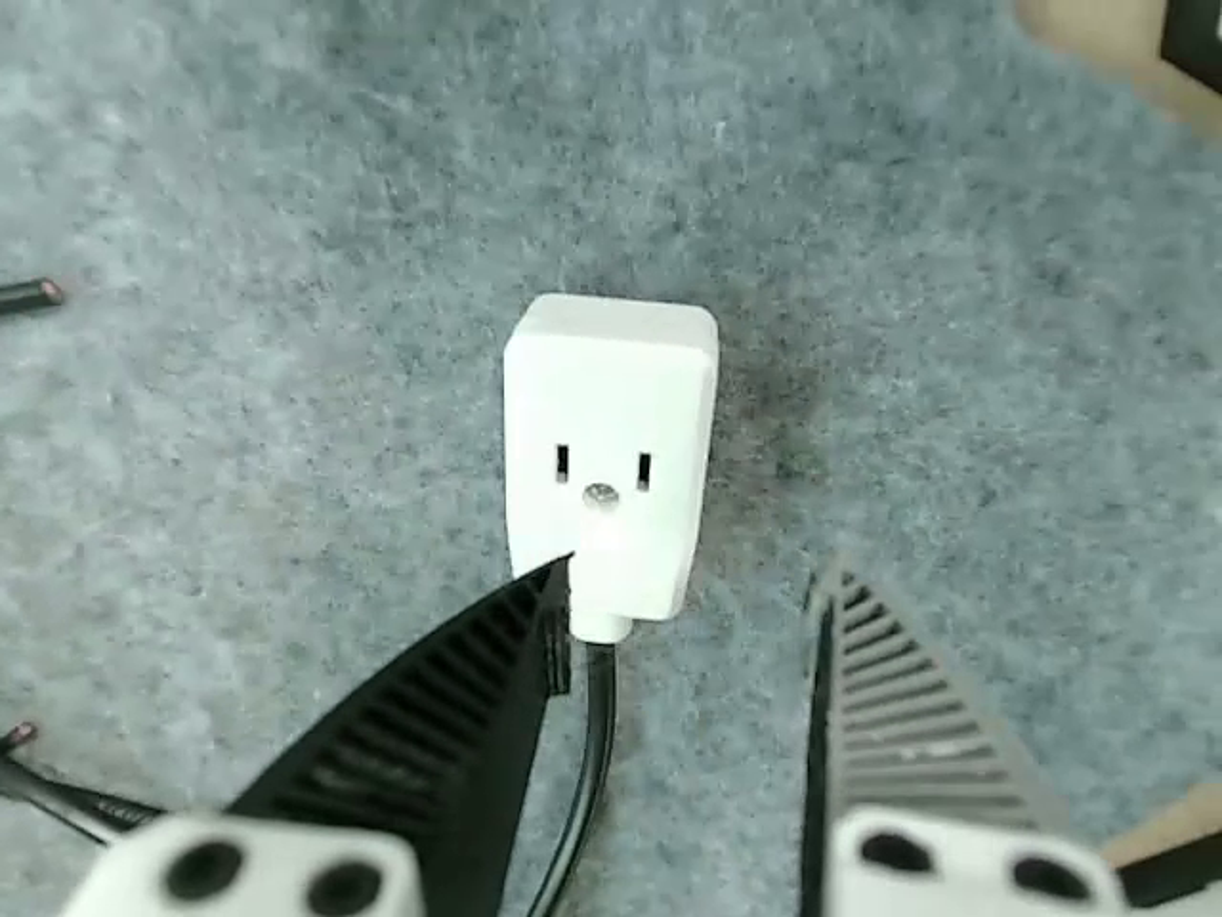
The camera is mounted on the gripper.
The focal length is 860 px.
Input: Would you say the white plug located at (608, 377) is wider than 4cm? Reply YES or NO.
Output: NO
